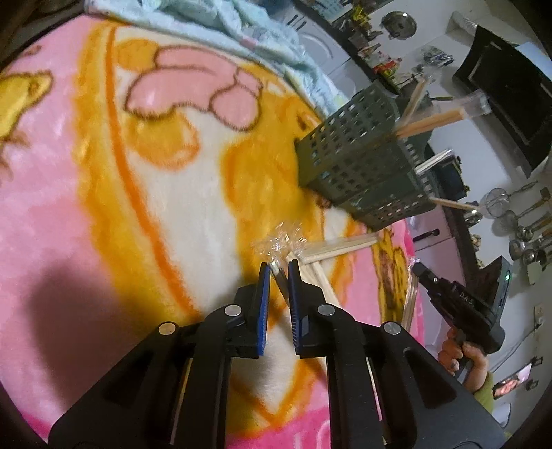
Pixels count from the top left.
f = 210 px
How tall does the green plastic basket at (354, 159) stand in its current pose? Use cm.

11.2 centimeters

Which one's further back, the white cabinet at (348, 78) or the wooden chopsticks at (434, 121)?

The white cabinet

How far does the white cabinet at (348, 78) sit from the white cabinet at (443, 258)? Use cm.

108.7 centimeters

